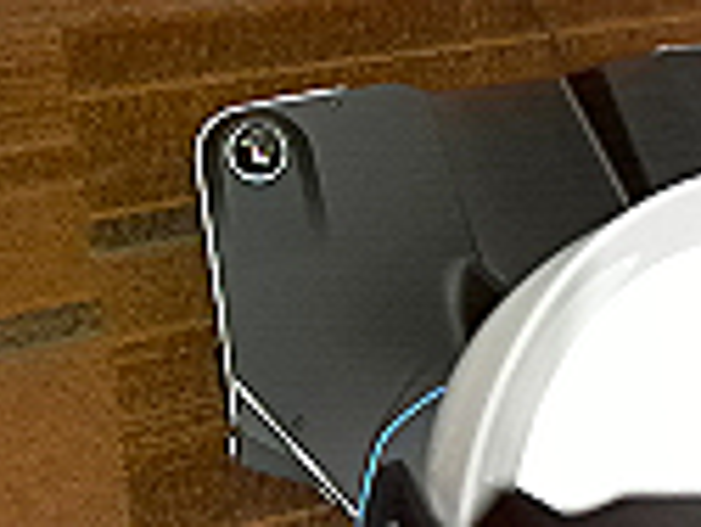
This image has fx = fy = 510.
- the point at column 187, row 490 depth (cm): 67.0
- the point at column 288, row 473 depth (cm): 40.7
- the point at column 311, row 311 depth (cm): 44.0
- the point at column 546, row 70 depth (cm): 84.3
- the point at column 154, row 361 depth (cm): 68.7
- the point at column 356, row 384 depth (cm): 42.9
